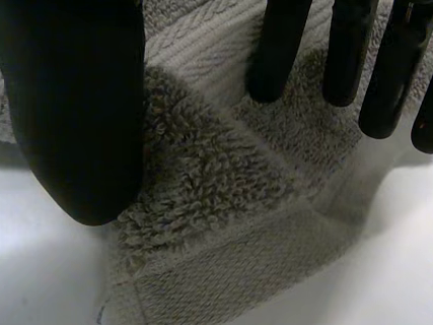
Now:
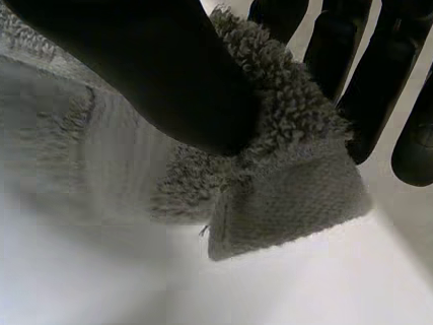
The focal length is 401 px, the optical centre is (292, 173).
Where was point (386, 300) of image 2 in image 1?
out of view
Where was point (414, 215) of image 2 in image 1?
out of view
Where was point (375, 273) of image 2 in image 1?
out of view
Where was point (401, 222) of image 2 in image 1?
out of view
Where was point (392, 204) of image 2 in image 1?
out of view
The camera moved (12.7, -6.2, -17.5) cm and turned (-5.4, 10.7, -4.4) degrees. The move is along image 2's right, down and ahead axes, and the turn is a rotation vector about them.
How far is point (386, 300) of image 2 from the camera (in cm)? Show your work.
In image 1: out of view, so can't triangulate
Depth: about 56.2 cm
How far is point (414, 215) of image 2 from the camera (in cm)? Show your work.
In image 1: out of view, so can't triangulate
Depth: about 69.2 cm
